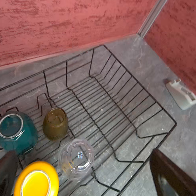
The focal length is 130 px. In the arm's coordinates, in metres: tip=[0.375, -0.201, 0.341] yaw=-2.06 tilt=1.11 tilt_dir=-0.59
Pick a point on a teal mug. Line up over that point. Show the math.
Teal mug: pixel (15, 131)
Spot straight below the gripper: (59, 178)
Offset right in the image ≈ -0.100 m
Offset up in the image ≈ 0.067 m
Image right, in the arm's axes = (cos(yaw), sin(yaw)) = (cos(-2.06), sin(-2.06)) = (-0.470, -0.883)
Image up, in the arm's axes = (-sin(yaw), cos(yaw)) = (0.883, -0.470)
Move = offset right × image right + offset up × image up = -0.100 × (-0.470, -0.883) + 0.067 × (0.883, -0.470) = (0.106, 0.057) m
New position = tip + move = (0.375, -0.201) + (0.106, 0.057) = (0.481, -0.144) m
Length of the move = √(0.106² + 0.057²) = 0.120 m
Lined up already (within 0.02 m)? 0.120 ≥ 0.02, so no
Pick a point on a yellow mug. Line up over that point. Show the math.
Yellow mug: pixel (36, 183)
Spot straight below the gripper: (59, 178)
Offset right in the image ≈ -0.047 m
Offset up in the image ≈ -0.012 m
Image right, in the arm's axes = (cos(yaw), sin(yaw)) = (cos(-2.06), sin(-2.06)) = (-0.470, -0.883)
Image up, in the arm's axes = (-sin(yaw), cos(yaw)) = (0.883, -0.470)
Move = offset right × image right + offset up × image up = -0.047 × (-0.470, -0.883) + (-0.012) × (0.883, -0.470) = (0.011, 0.047) m
New position = tip + move = (0.375, -0.201) + (0.011, 0.047) = (0.386, -0.154) m
Length of the move = √(0.011² + 0.047²) = 0.048 m
Lined up already (within 0.02 m)? 0.048 ≥ 0.02, so no
